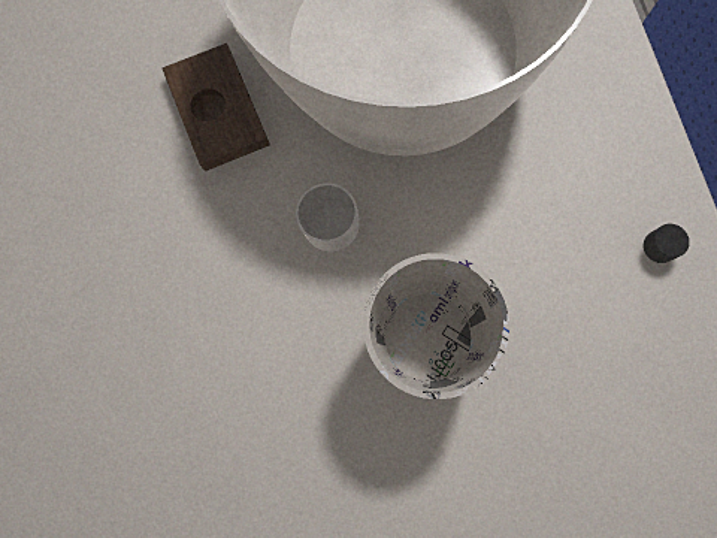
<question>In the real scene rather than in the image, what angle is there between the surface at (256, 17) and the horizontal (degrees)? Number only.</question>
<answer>78</answer>
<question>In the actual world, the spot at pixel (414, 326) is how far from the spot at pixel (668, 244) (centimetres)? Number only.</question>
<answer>20.5</answer>
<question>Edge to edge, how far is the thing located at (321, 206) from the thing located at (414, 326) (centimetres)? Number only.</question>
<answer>5.6</answer>
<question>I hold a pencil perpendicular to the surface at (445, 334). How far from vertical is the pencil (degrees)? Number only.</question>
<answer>0</answer>
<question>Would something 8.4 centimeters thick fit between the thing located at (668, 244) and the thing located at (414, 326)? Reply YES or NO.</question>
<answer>YES.</answer>
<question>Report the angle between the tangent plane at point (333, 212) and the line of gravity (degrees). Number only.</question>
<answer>90</answer>
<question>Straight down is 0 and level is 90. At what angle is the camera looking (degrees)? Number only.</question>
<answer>12</answer>
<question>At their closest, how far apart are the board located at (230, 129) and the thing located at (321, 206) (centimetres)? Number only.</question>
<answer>6.3</answer>
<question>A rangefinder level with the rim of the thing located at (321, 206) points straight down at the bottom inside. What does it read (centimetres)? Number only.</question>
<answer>3.0</answer>
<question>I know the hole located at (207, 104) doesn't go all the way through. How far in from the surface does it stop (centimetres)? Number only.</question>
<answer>1.0</answer>
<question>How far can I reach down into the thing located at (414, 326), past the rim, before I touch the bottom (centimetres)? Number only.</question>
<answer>9.4</answer>
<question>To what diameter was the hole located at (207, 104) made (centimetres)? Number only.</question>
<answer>2.9</answer>
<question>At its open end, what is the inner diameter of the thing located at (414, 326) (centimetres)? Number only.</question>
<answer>8.1</answer>
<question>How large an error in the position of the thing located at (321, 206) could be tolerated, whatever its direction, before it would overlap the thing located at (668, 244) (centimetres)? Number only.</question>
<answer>22.9</answer>
